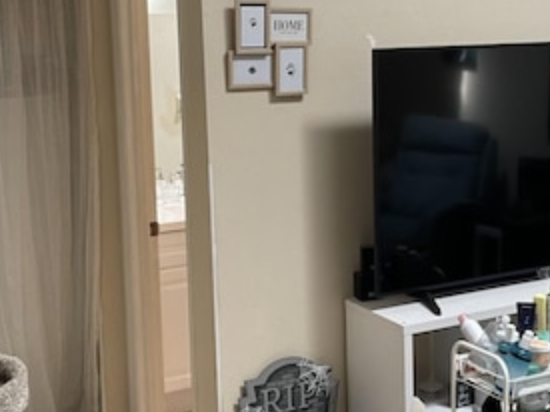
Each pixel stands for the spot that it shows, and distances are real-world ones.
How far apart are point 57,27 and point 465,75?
1.56 meters

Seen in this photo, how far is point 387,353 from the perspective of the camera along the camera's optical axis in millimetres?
3036

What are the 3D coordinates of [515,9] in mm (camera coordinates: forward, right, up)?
(3427, 885, 727)

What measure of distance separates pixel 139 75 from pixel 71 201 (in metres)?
0.55

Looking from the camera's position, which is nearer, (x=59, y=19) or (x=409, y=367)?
(x=409, y=367)

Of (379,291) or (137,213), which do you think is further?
(137,213)

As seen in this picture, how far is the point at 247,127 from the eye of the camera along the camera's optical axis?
119 inches

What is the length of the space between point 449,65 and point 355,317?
2.95ft

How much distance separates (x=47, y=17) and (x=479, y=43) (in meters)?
1.61

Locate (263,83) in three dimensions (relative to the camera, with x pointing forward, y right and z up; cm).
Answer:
(302, -4, 39)

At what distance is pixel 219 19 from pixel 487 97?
36.4 inches

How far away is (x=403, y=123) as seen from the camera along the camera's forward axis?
3.01 metres

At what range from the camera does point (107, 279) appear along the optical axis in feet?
12.7

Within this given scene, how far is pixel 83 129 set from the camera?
3.70 m

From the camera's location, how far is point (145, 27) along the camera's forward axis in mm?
3675

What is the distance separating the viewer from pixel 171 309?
4.24m

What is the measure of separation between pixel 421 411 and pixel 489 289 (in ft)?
1.77

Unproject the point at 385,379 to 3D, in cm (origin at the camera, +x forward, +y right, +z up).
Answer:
(307, 35, -55)

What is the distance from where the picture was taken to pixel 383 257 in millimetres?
3069

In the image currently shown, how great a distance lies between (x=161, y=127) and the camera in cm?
458

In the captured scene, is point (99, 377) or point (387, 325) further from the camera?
point (99, 377)
